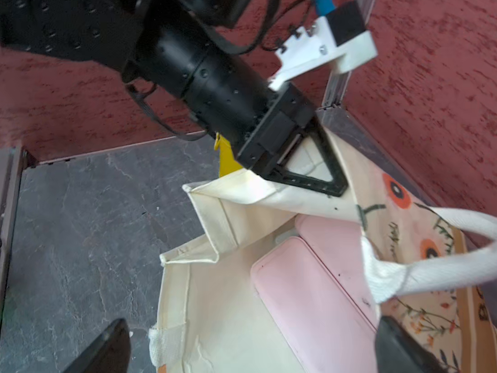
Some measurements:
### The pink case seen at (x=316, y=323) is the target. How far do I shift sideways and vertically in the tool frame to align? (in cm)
right: 8.3 cm, down: 24.0 cm

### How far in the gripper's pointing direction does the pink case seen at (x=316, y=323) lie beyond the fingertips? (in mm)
191 mm

